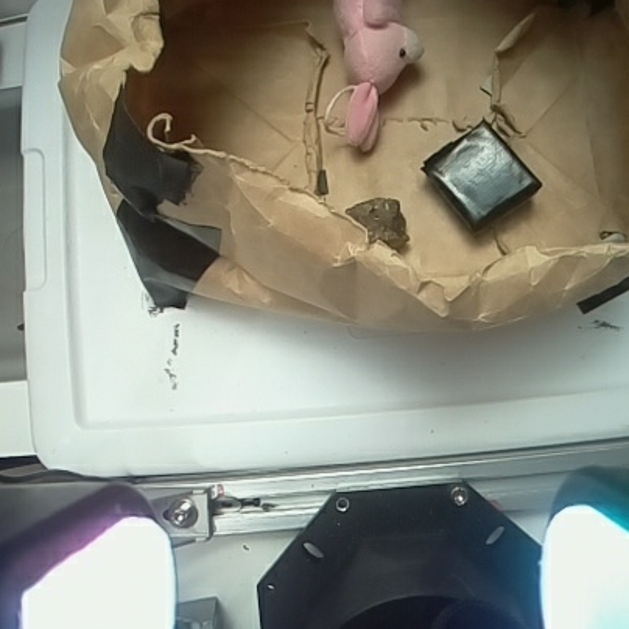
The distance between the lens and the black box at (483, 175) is 264 mm.
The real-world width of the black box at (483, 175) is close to 42 mm.
